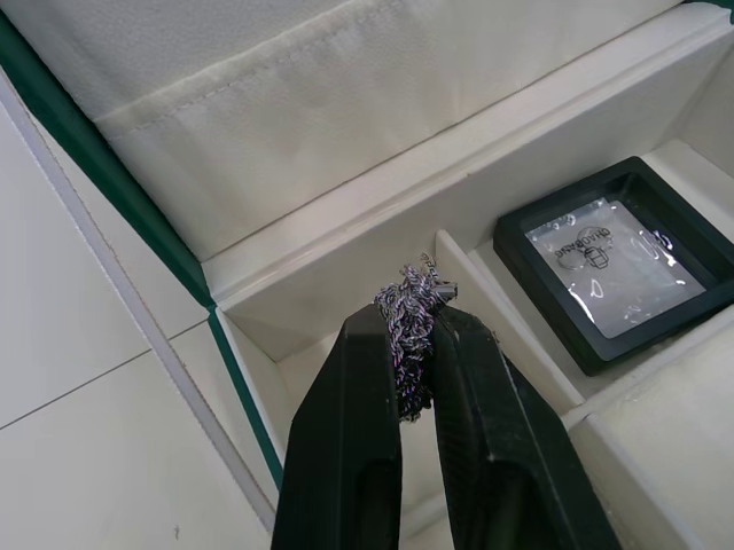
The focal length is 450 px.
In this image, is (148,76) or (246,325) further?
(246,325)

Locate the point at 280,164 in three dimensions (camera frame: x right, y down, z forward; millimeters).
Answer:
(-28, -35, 145)

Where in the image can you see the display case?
[599,262]

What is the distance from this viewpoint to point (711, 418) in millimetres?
164

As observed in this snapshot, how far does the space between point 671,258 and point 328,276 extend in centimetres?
13.8

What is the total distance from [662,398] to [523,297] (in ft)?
0.203

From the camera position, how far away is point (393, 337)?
9.0 cm

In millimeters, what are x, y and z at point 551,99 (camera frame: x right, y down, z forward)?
(67, -64, 163)

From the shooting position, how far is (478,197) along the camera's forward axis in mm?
165

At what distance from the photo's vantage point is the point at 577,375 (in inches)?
6.54

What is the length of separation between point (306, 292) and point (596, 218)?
0.125 meters

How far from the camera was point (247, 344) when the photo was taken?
15.1 cm

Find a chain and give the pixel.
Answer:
(408, 332)

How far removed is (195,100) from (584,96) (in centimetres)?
13.1

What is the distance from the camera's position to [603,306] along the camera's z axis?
17.4 centimetres

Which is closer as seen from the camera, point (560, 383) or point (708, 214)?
point (560, 383)

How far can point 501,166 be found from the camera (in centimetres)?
15.7

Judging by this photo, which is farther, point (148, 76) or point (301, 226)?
point (301, 226)

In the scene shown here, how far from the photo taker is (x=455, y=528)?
0.232 ft
